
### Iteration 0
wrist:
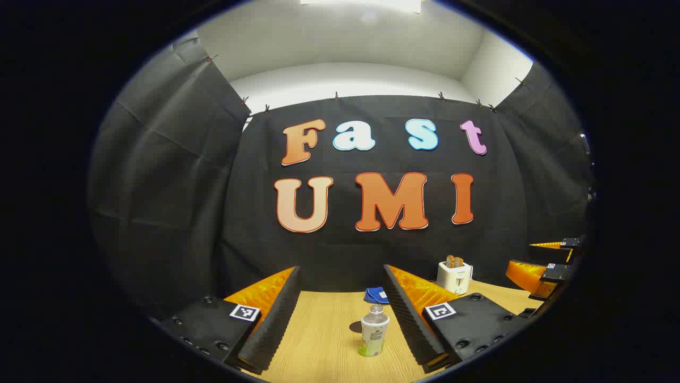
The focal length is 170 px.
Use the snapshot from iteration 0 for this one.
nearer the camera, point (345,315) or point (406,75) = point (345,315)

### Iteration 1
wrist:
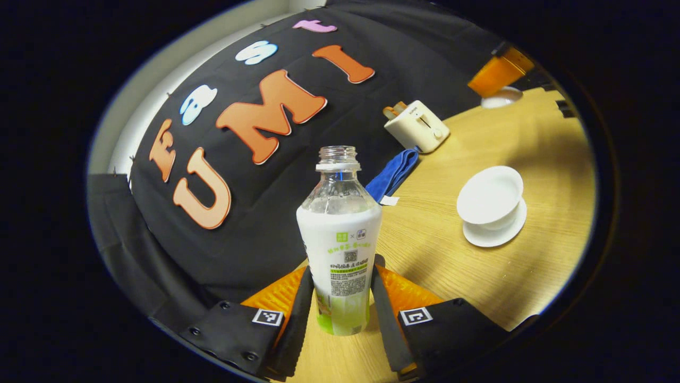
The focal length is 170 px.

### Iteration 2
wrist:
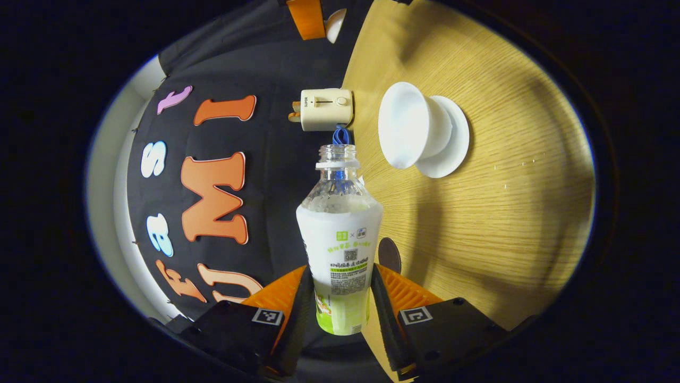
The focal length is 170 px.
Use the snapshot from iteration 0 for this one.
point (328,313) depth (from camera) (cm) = 51
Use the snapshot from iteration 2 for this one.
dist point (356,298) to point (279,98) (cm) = 75
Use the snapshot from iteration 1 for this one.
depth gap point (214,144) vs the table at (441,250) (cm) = 31
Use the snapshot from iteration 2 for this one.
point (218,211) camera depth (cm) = 51
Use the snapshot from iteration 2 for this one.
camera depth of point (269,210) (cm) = 57
